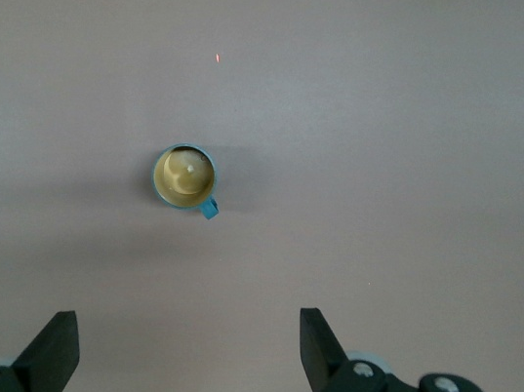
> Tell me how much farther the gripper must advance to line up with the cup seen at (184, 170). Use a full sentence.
The remaining forward travel before the fingers are even with the cup seen at (184, 170) is 40.5 cm.
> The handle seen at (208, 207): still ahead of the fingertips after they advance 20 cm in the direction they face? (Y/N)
Y
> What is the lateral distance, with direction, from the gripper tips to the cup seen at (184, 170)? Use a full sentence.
Laterally, the cup seen at (184, 170) lies away from the gripper tips by 2.9 cm to the left.
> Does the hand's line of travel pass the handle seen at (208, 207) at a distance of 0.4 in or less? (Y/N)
N
